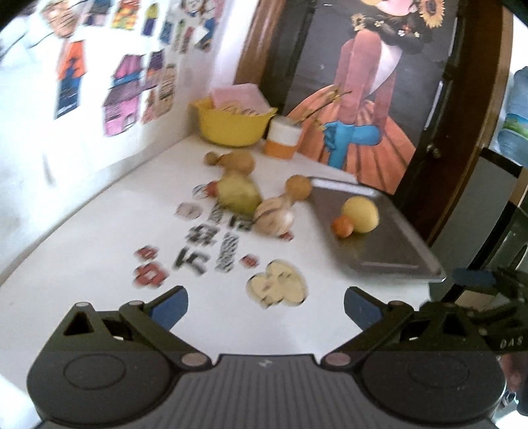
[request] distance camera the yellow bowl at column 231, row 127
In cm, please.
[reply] 52.6 centimeters
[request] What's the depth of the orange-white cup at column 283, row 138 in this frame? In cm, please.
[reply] 57.3 centimeters
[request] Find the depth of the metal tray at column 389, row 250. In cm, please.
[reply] 36.0 centimeters
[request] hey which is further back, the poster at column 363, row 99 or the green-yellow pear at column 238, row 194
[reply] the poster
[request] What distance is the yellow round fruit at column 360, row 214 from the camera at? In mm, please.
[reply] 358 millimeters
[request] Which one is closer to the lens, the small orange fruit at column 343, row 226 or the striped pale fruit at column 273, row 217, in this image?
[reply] the striped pale fruit
